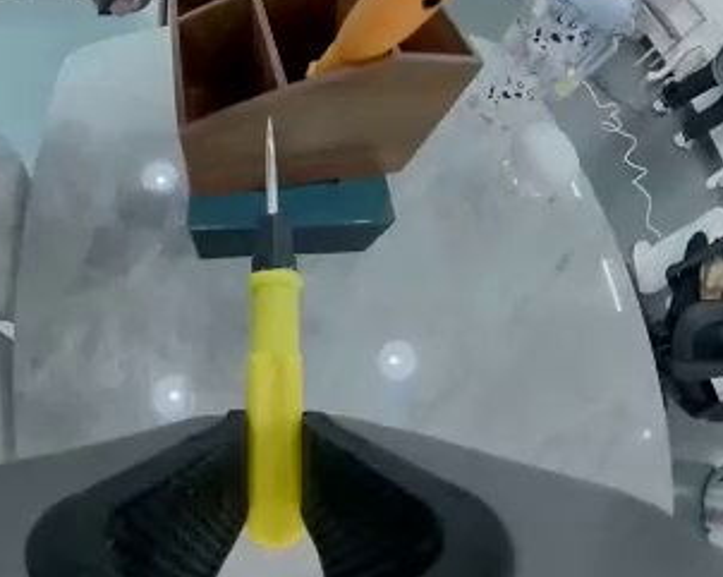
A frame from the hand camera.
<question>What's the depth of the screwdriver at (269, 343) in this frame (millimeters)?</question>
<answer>118 millimeters.</answer>
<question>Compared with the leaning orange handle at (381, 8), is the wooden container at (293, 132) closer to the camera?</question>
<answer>No.</answer>
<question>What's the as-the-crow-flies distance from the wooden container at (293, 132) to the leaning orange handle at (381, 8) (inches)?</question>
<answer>3.2 inches.</answer>
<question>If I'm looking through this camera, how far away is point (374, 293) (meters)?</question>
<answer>0.322 meters.</answer>
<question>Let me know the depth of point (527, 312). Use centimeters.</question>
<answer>37.6 centimeters.</answer>
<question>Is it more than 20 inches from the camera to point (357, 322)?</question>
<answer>No.</answer>
